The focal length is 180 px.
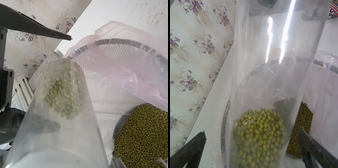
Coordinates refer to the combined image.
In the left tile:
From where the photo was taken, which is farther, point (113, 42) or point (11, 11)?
point (113, 42)

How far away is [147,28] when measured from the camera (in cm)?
55.8

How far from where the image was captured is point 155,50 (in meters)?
0.231

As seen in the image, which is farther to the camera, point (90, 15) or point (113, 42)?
point (90, 15)

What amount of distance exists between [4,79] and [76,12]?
64.0cm

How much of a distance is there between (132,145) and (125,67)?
0.233m

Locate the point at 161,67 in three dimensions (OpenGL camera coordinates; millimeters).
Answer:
(85, 19, -221)

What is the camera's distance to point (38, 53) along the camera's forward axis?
79.4 cm

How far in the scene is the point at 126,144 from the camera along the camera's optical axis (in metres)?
0.475

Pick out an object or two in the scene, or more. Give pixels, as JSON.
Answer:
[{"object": "long clear jar", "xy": [61, 141]}]

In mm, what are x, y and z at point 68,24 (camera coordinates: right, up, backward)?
(-71, 249, -797)

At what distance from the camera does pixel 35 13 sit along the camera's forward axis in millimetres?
682

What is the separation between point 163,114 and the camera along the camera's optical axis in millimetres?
438

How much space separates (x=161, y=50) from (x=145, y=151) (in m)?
0.284

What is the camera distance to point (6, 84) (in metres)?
0.224

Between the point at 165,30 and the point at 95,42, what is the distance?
0.326m

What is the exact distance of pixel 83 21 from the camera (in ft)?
2.363
